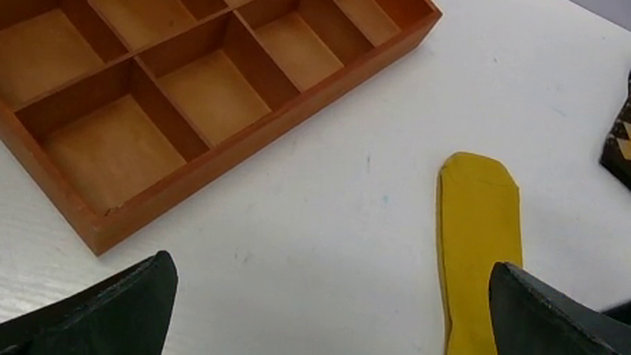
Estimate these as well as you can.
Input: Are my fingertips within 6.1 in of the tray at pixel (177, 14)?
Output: nope
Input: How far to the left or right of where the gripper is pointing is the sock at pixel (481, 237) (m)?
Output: Probably 0.113 m right.
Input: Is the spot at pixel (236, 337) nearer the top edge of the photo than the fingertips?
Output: Nope.
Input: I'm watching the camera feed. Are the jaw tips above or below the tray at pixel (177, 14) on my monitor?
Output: The jaw tips appear below the tray at pixel (177, 14) in the image.
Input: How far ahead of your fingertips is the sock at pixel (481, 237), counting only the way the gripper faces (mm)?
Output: That'd be 199 mm.
